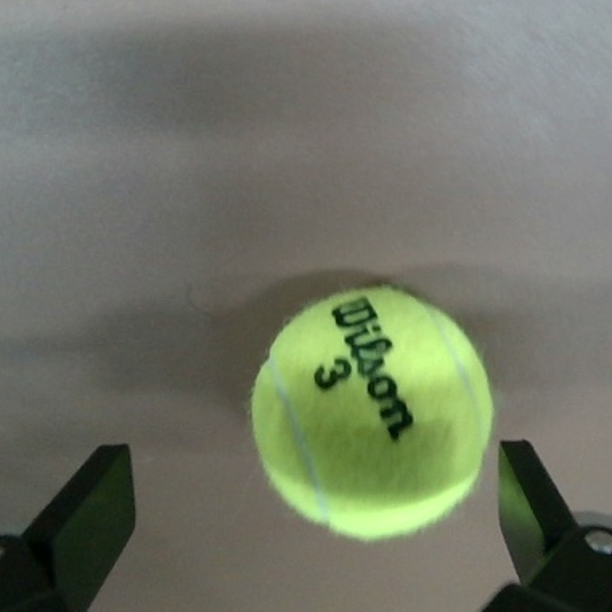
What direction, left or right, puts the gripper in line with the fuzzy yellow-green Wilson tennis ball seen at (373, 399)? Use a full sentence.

With the gripper as reference, the fuzzy yellow-green Wilson tennis ball seen at (373, 399) sits to the right.

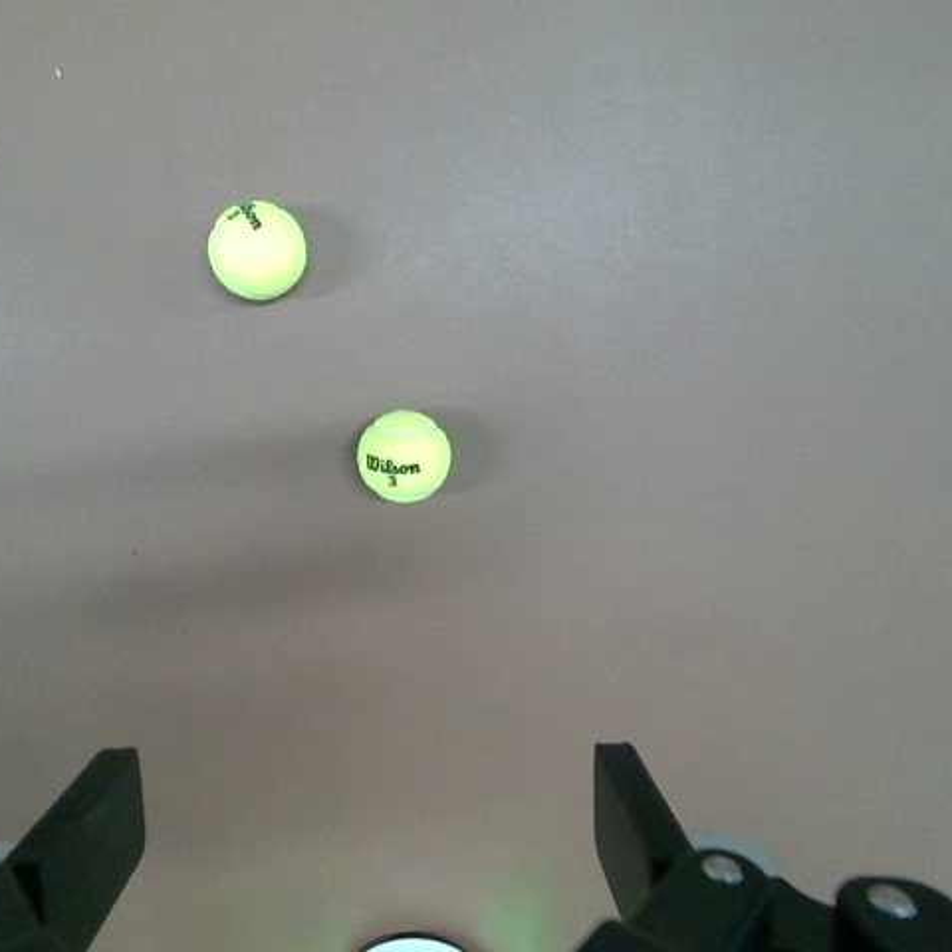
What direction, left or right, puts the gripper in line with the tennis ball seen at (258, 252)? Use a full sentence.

With the gripper as reference, the tennis ball seen at (258, 252) sits to the left.

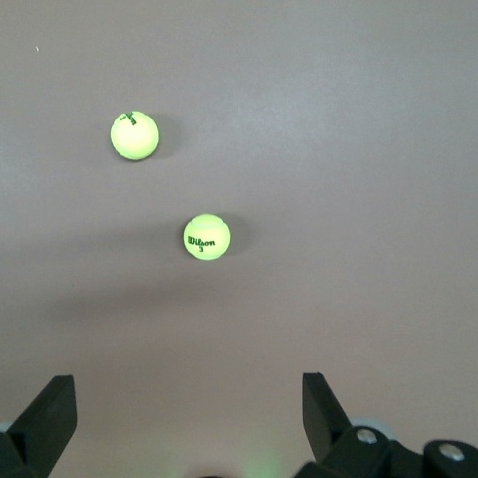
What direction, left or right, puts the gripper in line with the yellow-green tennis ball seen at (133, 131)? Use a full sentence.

With the gripper as reference, the yellow-green tennis ball seen at (133, 131) sits to the left.

